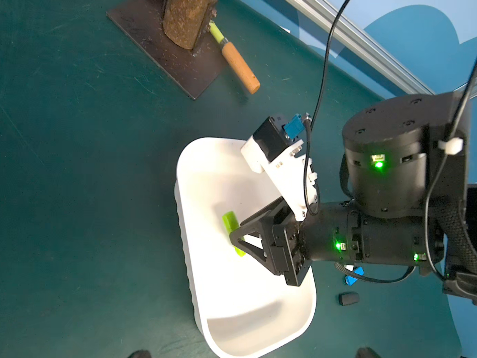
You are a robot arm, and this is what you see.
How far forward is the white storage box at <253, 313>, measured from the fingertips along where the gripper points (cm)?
Approximately 16.3 centimeters.

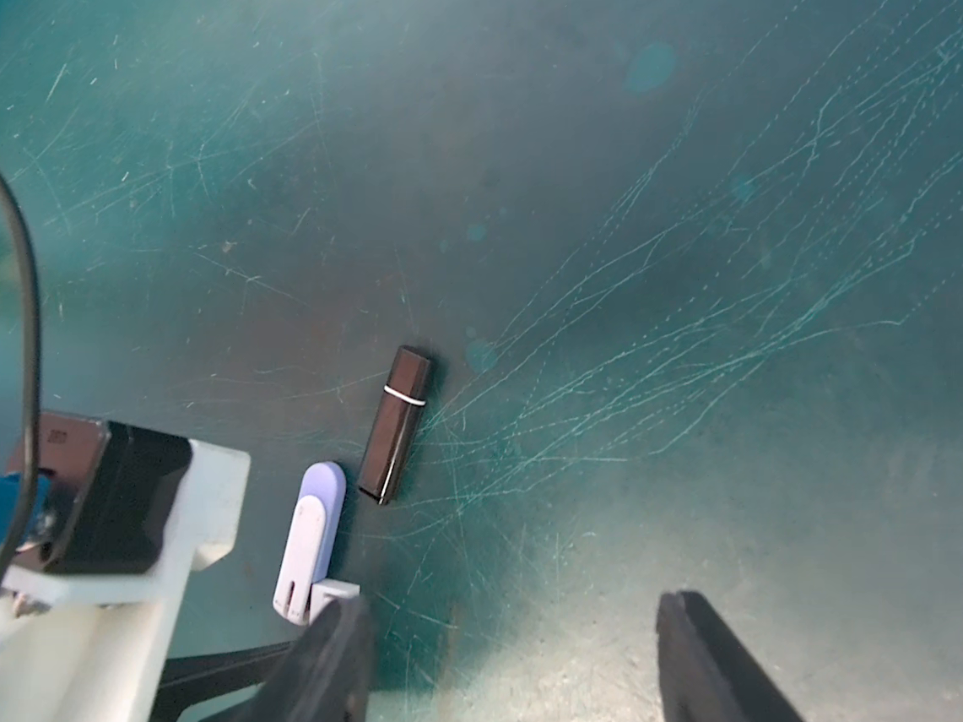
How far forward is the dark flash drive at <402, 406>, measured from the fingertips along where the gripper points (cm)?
Approximately 12.3 centimeters.

